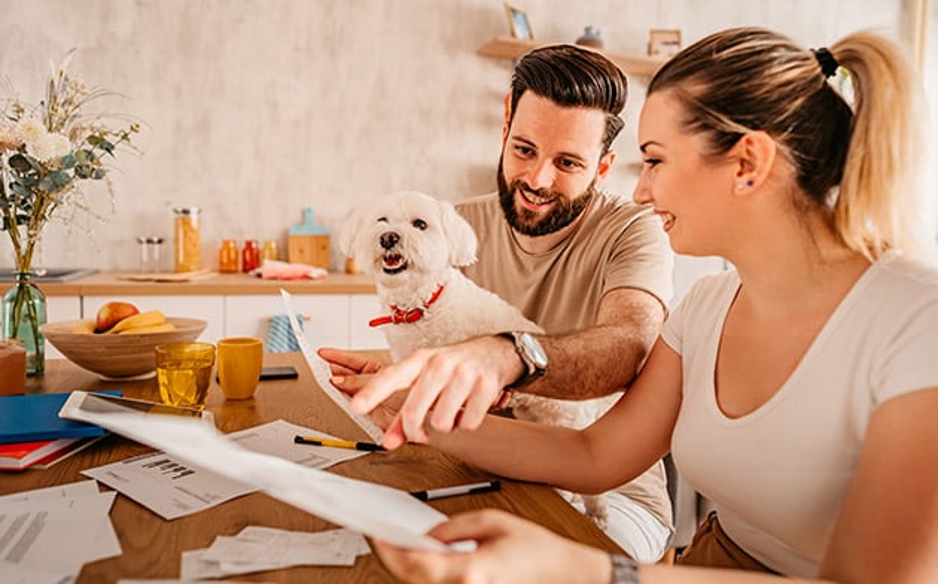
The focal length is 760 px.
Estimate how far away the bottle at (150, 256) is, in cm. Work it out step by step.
Opposite edges: (150, 236), (150, 272)
Real span across the view ≈ 17.0 cm
Span in pixels = 272 − 236 = 36 px
Depth = focal length × real span / span in pixels = 760 × 17.0 / 36 = 358.9 cm
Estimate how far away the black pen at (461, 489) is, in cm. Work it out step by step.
Opposite edges: (414, 497), (501, 485)
Real span across the view ≈ 10.9 cm
Span in pixels = √((501 − 414)² + (497 − 485)²) = 88 px
Depth = focal length × real span / span in pixels = 760 × 10.9 / 88 = 94.1 cm
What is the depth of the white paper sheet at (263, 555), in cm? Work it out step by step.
Opposite edges: (181, 558), (366, 541)
Real span across the view ≈ 18.7 cm
Span in pixels = √((366 − 181)² + (558 − 541)²) = 186 px
Depth = focal length × real span / span in pixels = 760 × 18.7 / 186 = 76.4 cm
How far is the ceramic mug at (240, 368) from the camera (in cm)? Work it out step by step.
Opposite edges: (240, 336), (240, 400)
Real span across the view ≈ 11.2 cm
Span in pixels = 400 − 336 = 64 px
Depth = focal length × real span / span in pixels = 760 × 11.2 / 64 = 133.0 cm
